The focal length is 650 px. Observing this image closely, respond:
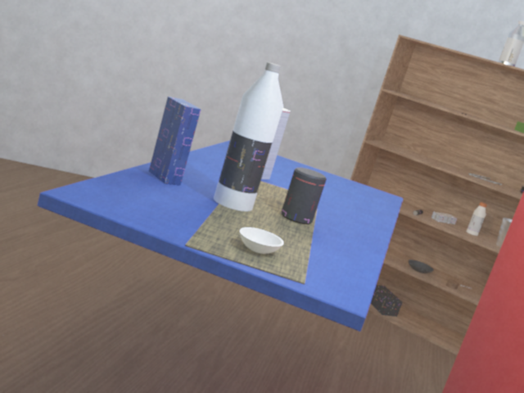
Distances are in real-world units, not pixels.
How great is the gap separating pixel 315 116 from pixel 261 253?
2787 millimetres

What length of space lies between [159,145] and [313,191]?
361mm

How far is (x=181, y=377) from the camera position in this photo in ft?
6.45

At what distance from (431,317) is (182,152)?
198.7cm

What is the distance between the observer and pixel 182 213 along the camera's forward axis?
4.143 ft

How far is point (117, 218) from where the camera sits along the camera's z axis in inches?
44.44

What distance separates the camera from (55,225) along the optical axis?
2.83 metres

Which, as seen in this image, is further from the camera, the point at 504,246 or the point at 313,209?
the point at 504,246

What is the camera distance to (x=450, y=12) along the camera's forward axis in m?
3.87

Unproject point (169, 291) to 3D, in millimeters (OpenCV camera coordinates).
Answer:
(-356, 368, 2520)

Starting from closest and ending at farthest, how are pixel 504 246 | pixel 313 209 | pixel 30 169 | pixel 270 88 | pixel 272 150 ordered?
pixel 270 88, pixel 313 209, pixel 272 150, pixel 504 246, pixel 30 169

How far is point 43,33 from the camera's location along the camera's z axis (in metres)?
3.38

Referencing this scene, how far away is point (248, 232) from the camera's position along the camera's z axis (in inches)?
47.13

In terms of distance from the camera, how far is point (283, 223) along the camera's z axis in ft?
4.57

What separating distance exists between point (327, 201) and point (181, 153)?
469 mm

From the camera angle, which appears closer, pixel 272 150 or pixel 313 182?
pixel 313 182

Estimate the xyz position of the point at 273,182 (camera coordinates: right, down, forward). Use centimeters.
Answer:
(3.0, -3.8, 175.3)
